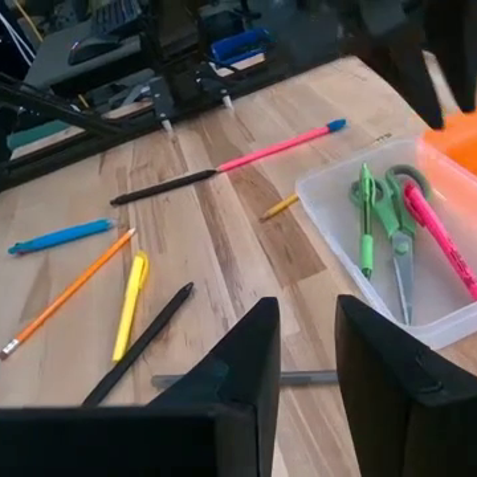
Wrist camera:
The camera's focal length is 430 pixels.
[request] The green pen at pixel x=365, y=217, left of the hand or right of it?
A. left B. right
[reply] B
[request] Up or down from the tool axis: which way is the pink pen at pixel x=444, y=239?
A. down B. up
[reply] A
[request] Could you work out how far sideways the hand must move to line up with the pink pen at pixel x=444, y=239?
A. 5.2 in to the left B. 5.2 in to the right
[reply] B
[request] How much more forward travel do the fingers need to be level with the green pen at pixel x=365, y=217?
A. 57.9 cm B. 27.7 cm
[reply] B
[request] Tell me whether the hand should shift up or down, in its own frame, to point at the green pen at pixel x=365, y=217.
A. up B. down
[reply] B
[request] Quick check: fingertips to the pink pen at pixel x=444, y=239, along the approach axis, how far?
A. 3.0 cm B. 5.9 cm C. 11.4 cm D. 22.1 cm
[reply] D
